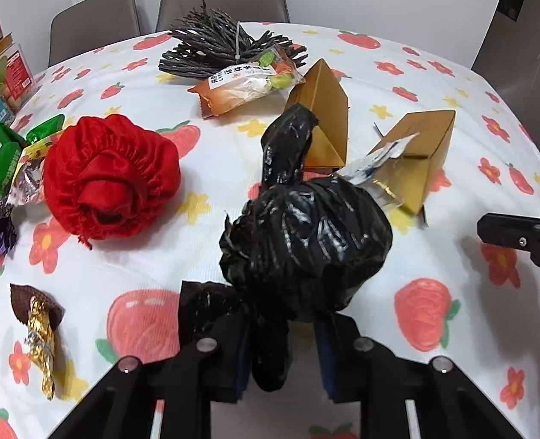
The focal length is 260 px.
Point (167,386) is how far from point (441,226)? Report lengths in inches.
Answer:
7.8 inches
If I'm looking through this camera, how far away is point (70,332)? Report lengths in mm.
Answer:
127 millimeters
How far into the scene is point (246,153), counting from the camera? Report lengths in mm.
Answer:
203 millimeters
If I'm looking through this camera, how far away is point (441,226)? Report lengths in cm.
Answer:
16.9 centimeters
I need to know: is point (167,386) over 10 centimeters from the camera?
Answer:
no
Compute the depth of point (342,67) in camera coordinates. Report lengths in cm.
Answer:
29.4 centimeters
